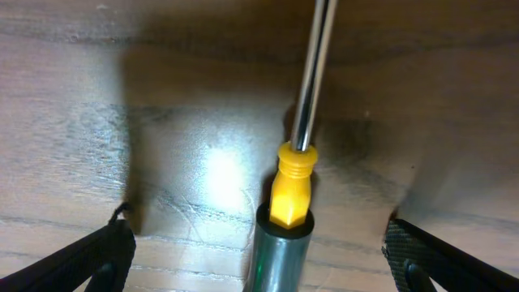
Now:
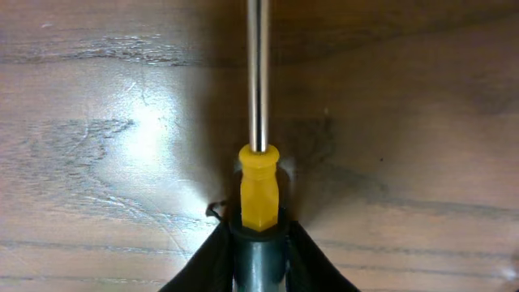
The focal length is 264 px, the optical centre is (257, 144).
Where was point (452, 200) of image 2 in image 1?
[476, 213]
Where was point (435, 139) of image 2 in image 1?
[470, 151]
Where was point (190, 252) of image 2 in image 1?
[209, 244]
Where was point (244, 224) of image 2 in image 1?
[271, 220]
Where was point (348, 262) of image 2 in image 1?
[365, 265]
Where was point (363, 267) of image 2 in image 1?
[378, 271]
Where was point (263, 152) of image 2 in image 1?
[304, 151]
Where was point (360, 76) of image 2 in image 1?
[405, 83]
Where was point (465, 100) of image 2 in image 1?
[506, 114]
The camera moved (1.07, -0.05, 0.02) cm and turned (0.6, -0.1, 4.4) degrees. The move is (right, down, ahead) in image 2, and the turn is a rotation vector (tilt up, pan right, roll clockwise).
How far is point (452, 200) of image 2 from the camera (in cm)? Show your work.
Match in image 1: (476, 213)
Lens distortion: small
With the camera's turn undone = (476, 213) rotated by (-0.6, 0.1, -4.4) degrees = (482, 199)
Disparity in x = 482 - 452 = 30 px
Pixels from centre = 482 - 257 = 225 px
Depth = (focal length * move right - pixels from centre * move ahead) / disparity = (264 * 1.07 - 225 * 0.02) / 30 = (282.48 - 4.5) / 30 = 277.98 / 30 = 9.3 cm
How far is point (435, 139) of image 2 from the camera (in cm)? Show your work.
Match in image 1: (470, 151)
Lens distortion: small
With the camera's turn undone = (470, 151) rotated by (-0.6, 0.1, -4.4) degrees = (471, 137)
Disparity in x = 471 - 435 = 36 px
Pixels from centre = 471 - 257 = 214 px
Depth = (focal length * move right - pixels from centre * move ahead) / disparity = (264 * 1.07 - 214 * 0.02) / 36 = (282.48 - 4.28) / 36 = 278.2 / 36 = 7.7 cm
